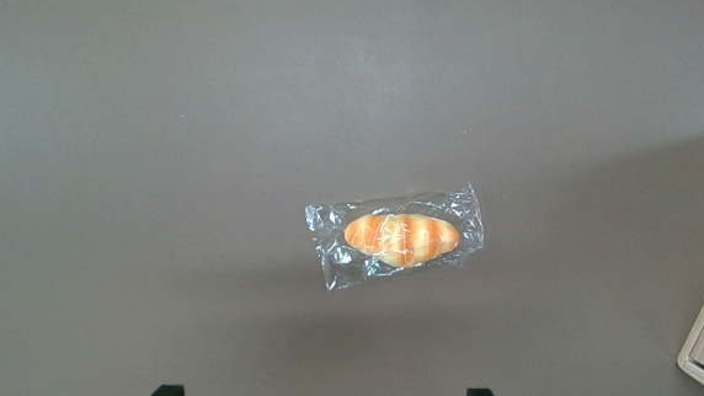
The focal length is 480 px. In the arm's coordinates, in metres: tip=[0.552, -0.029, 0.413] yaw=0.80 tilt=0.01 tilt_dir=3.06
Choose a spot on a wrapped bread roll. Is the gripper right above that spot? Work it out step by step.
Wrapped bread roll: at (399, 236)
Spot straight below the gripper: (348, 209)
Error right in the image ≈ 0.059 m
Error up in the image ≈ -0.031 m
Image right, in the arm's axes = (cos(yaw), sin(yaw)) = (cos(0.80), sin(0.80)) = (0.697, 0.717)
Image up, in the arm's axes = (-sin(yaw), cos(yaw)) = (-0.717, 0.697)
Move = error right · image right + error up · image up = 0.059 · (0.697, 0.717) + (-0.031) · (-0.717, 0.697) = (0.063, 0.021) m
Goal = tip + move = (0.552, -0.029) + (0.063, 0.021) = (0.615, -0.008) m
Length of the move = √(0.063² + 0.021²) = 0.066 m
Lined up (within 0.02 m)? 0.066 ≥ 0.02, so no
